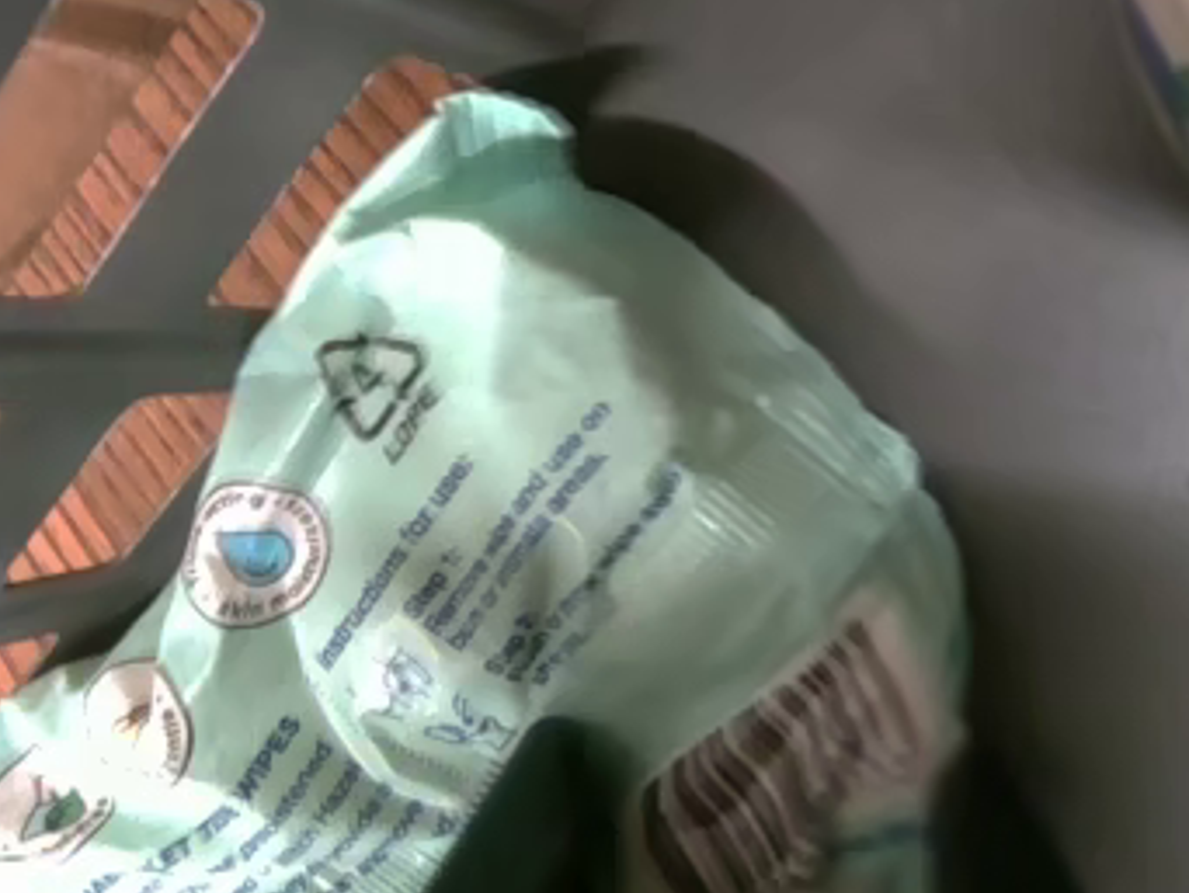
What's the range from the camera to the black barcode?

8.3 centimeters

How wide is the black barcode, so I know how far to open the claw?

1.0 centimeters

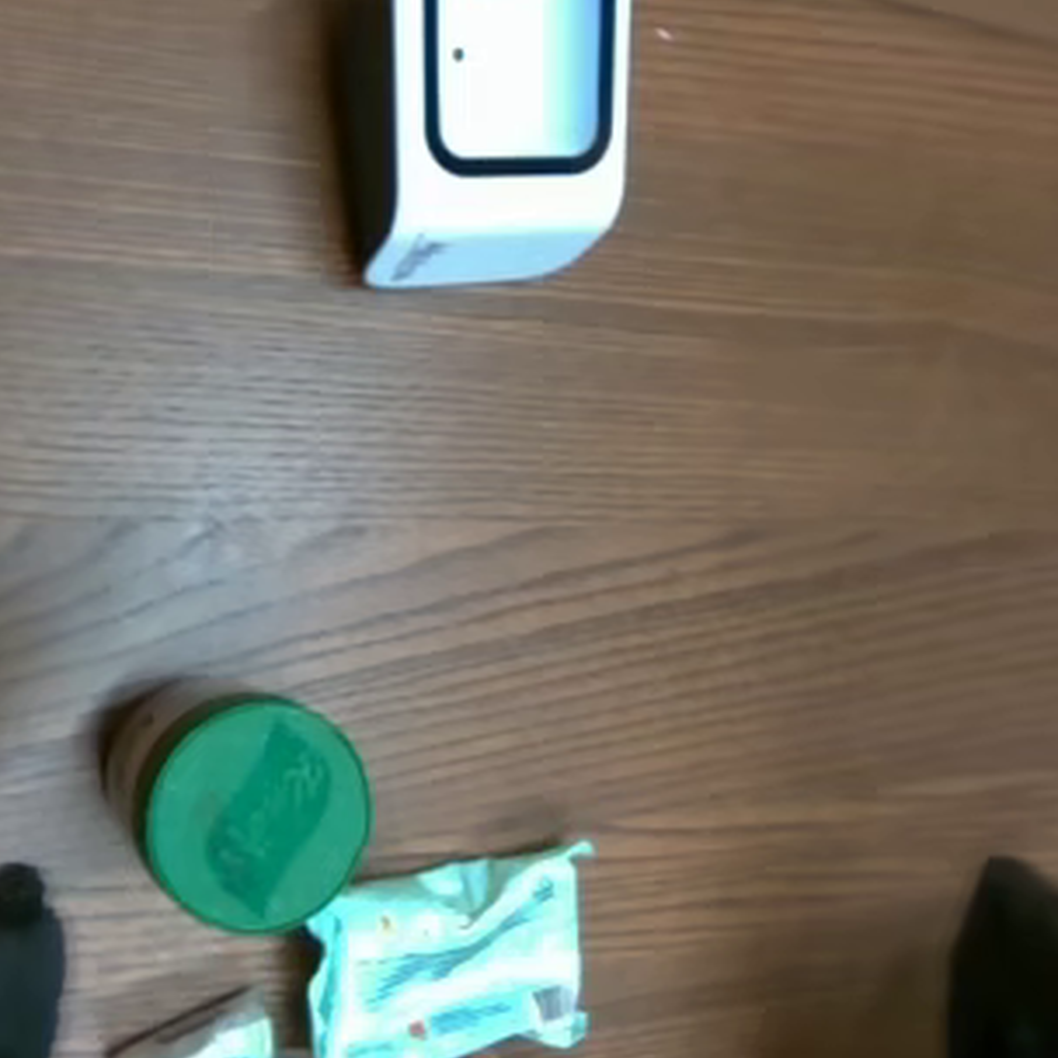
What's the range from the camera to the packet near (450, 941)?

39.9 centimeters

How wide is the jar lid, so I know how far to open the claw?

6.3 centimeters

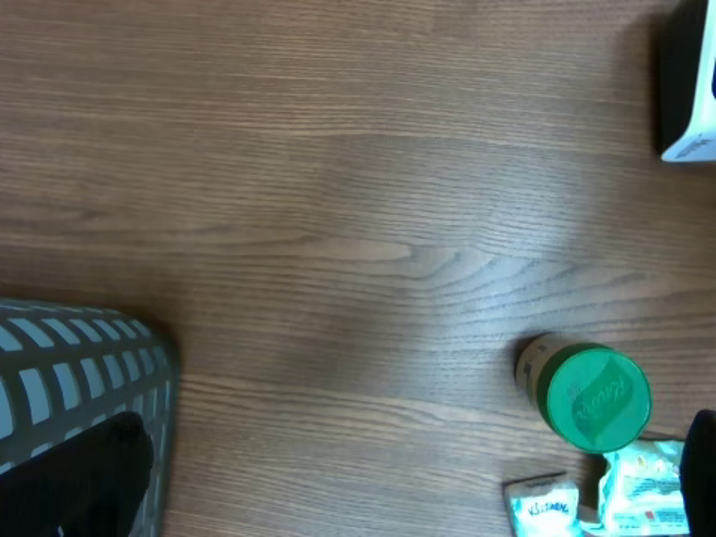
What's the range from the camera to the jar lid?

29.7 centimeters

